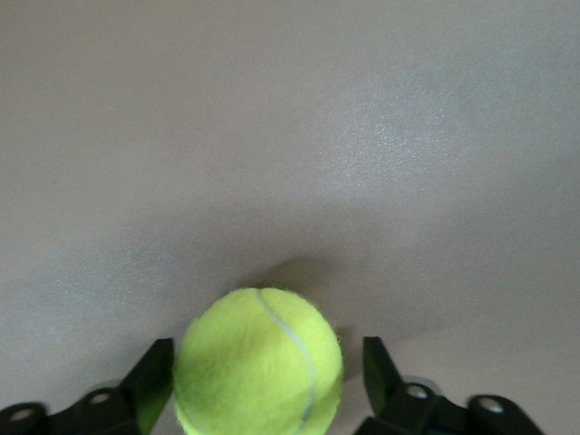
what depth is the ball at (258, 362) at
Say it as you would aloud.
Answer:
one hundred twenty millimetres
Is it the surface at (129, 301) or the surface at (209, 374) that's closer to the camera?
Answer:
the surface at (209, 374)
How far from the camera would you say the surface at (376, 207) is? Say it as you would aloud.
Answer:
one hundred seventy-five millimetres
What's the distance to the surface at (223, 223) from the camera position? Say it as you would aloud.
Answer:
one hundred seventy-eight millimetres
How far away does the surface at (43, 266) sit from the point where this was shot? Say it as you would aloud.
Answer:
one hundred eighty-three millimetres
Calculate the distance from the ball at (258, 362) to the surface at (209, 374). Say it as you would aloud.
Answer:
eighteen millimetres
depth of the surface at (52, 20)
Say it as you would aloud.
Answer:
one hundred seventy-seven millimetres
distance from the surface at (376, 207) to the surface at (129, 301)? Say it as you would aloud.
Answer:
one hundred thirty-six millimetres
